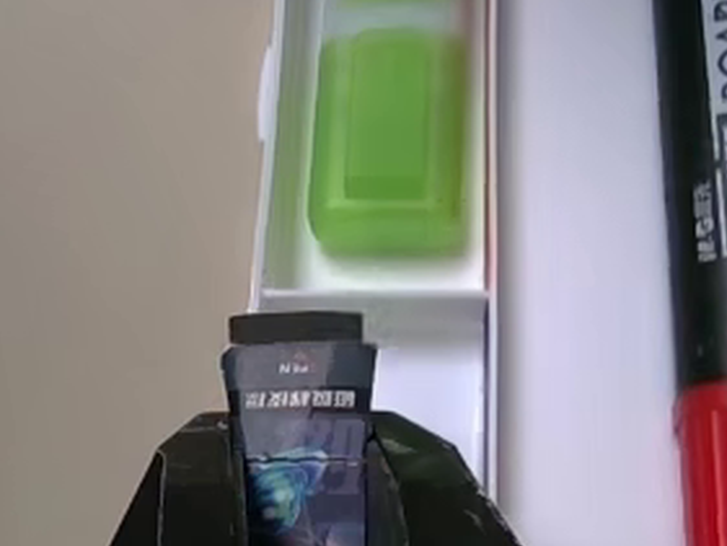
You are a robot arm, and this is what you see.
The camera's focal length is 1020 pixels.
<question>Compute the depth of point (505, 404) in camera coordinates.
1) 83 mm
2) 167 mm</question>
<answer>2</answer>
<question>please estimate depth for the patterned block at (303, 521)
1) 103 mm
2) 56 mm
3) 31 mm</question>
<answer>1</answer>
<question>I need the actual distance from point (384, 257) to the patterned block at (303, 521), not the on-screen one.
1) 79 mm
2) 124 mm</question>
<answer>1</answer>
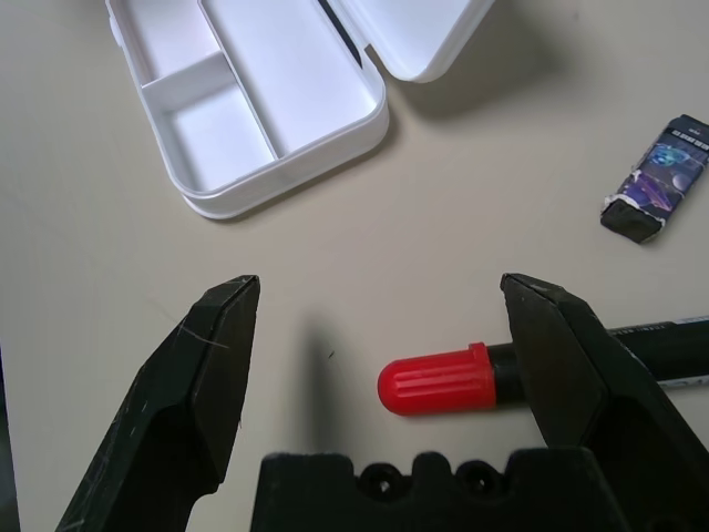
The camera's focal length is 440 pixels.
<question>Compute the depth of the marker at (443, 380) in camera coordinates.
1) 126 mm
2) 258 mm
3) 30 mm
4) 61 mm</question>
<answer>1</answer>
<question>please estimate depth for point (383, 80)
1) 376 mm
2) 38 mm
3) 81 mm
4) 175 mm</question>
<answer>4</answer>
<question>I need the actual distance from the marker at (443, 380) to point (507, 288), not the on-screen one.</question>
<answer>32 mm</answer>
